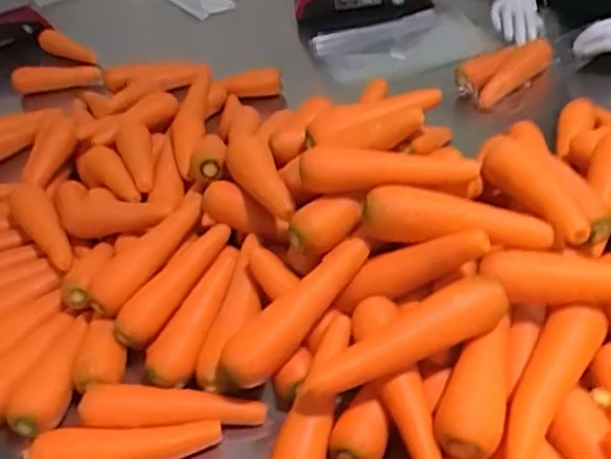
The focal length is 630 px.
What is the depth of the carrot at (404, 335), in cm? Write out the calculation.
Edges: (301, 391), (507, 299)
Actual size ≈ 20.6 cm
Apparent size = sqrt((507 - 301)^2 + (391 - 299)^2) = 226 px
Depth = focal length * actual size / apparent size = 630 * 20.6 / 226 = 57.4 cm
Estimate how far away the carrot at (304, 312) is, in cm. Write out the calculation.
Edges: (228, 379), (368, 248)
Actual size ≈ 19.6 cm
Apparent size = sqrt((368 - 228)^2 + (379 - 248)^2) = 192 px
Depth = focal length * actual size / apparent size = 630 * 19.6 / 192 = 64.3 cm
